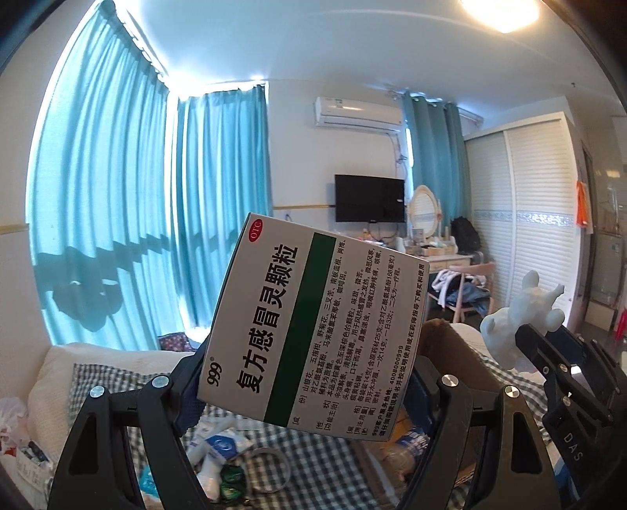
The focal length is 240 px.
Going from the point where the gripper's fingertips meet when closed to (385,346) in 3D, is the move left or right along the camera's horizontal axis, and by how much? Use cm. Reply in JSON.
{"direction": "right", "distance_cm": 3.0}

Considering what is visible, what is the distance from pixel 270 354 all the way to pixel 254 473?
1.285ft

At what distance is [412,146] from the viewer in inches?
82.34

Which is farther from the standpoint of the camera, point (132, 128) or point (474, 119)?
point (474, 119)

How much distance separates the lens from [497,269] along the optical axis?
1.999 m

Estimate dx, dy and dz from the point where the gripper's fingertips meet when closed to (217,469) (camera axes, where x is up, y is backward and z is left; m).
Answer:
(-0.283, -0.138, 0.137)

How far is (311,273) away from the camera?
0.087 metres

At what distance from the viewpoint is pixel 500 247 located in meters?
1.930

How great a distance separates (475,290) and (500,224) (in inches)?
43.44

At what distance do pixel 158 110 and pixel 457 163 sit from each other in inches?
121.33

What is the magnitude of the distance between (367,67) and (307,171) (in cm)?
121.9

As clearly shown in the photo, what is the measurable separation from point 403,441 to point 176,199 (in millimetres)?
2279

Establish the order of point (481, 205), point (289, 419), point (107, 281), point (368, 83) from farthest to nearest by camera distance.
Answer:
point (481, 205) > point (368, 83) > point (107, 281) > point (289, 419)

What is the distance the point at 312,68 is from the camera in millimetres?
1642

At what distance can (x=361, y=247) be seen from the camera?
0.298ft

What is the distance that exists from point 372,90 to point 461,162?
1.293 metres

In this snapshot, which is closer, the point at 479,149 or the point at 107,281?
the point at 107,281

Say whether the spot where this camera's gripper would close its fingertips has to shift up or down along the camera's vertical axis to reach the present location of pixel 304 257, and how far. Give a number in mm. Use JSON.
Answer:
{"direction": "up", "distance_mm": 39}

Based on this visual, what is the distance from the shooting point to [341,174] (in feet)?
6.650

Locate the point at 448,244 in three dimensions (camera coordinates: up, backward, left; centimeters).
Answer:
(25.2, -216.0, -148.4)

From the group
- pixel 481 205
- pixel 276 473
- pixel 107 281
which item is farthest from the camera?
pixel 481 205

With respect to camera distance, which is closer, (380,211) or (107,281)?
(107,281)

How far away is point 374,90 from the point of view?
1.971 m

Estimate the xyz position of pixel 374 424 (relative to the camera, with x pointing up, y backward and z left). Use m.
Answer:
(-0.057, -0.074, -0.026)

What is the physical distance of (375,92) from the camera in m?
1.977

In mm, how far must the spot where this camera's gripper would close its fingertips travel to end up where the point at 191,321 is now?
2346

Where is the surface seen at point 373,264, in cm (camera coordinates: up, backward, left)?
(0.2, -8.9, -2.7)
